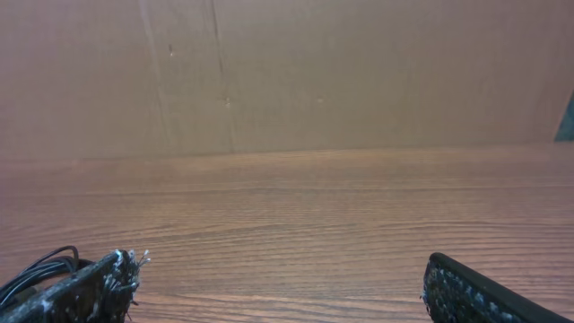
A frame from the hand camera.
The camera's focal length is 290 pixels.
What is the Euclidean distance between pixel [472, 78] and pixel [341, 132]?
A) 55.6 cm
B) 80.7 cm
C) 38.3 cm
D) 26.4 cm
=> D)
Does pixel [359, 131] sit beyond the 30 cm mark from the camera?
A) Yes
B) No
=> A)
Is pixel [472, 78] in excess of 23 cm from the lens?
A) Yes
B) No
=> A)
Tell me the depth offset from pixel [391, 300] to pixel [126, 113].
A) 69.5 cm
B) 35.4 cm
=> B)
How far is pixel [391, 300] from pixel [173, 216]?
A) 57.5 cm
B) 101.9 cm
C) 180.3 cm
D) 32.5 cm
=> D)
